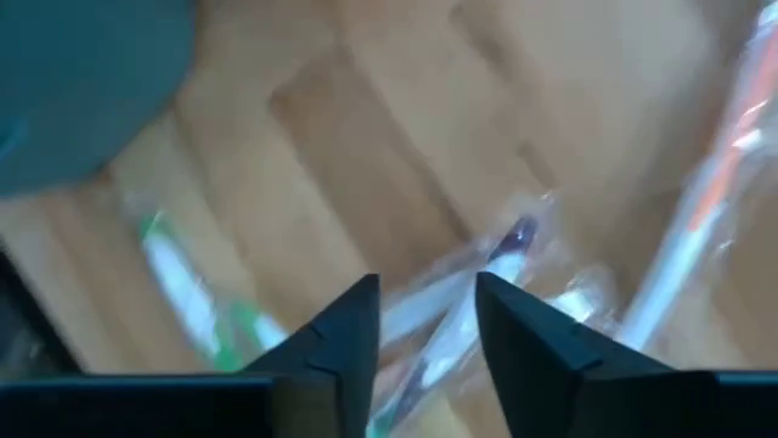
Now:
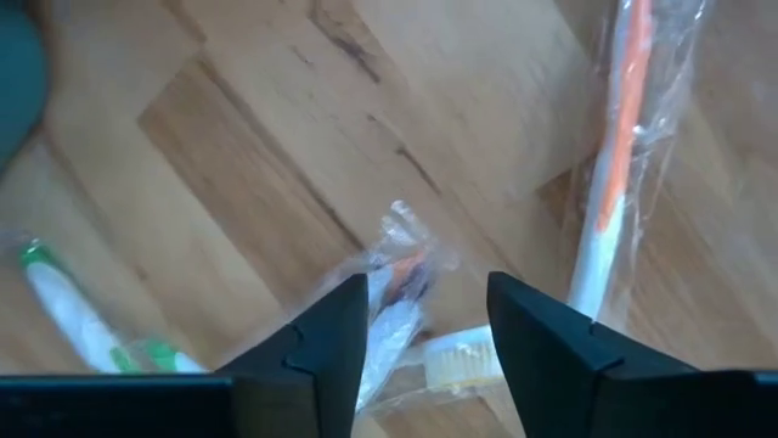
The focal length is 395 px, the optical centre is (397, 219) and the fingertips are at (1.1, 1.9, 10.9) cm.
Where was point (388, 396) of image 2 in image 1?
[459, 378]
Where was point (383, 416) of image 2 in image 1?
[455, 398]
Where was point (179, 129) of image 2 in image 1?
[303, 111]
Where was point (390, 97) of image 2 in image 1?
[520, 96]
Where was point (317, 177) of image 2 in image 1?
[436, 164]
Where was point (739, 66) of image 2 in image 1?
out of view
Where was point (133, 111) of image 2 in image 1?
[262, 92]
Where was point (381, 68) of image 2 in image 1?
[515, 68]
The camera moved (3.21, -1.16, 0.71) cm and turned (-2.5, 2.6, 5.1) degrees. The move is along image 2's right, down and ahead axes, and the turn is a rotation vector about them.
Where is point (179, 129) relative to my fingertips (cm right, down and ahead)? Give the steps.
Same point in image 1: (303, 111)
Lens distortion: small
Corrected for the turn = (303, 111) rotated by (2.5, -2.6, -5.1) degrees = (272, 101)
Disparity in x = 272 - 179 = 93 px
Pixels from centre = 272 - 397 = -125 px
Depth = (focal length · move right - pixels from centre · move ahead) / disparity = (395 · 3.21 - (-125) · 0.71) / 93 = (1267.95 - (-88.75)) / 93 = 1356.7 / 93 = 14.6 cm
Right of the camera = (x - centre x) · depth / focal length = (179 - 397) · 14.6 / 395 = -8.1 cm
Down from the camera = (y - centre y) · depth / focal length = (129 - 219) · 14.6 / 395 = -3.3 cm
From the fingertips = (right, down, depth) - fingertips = (-8.1, -3.3, 14.6) - (1.1, 1.9, 10.9) = (-9.2, -5.2, 3.7) cm
Between the fingers? no
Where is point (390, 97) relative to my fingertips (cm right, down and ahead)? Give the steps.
Same point in image 1: (520, 96)
Lens distortion: small
Corrected for the turn = (520, 96) rotated by (2.5, -2.6, -5.1) degrees = (490, 69)
Disparity in x = 490 - 390 = 100 px
Pixels from centre = 490 - 397 = 93 px
Depth = (focal length · move right - pixels from centre · move ahead) / disparity = (395 · 3.21 - 93 · 0.71) / 100 = (1267.95 - 66.03) / 100 = 1201.92 / 100 = 12.0 cm
Right of the camera = (x - centre x) · depth / focal length = (390 - 397) · 12.0 / 395 = -0.2 cm
Down from the camera = (y - centre y) · depth / focal length = (97 - 219) · 12.0 / 395 = -3.7 cm
From the fingertips = (right, down, depth) - fingertips = (-0.2, -3.7, 12.0) - (1.1, 1.9, 10.9) = (-1.3, -5.6, 1.1) cm
Between the fingers? no
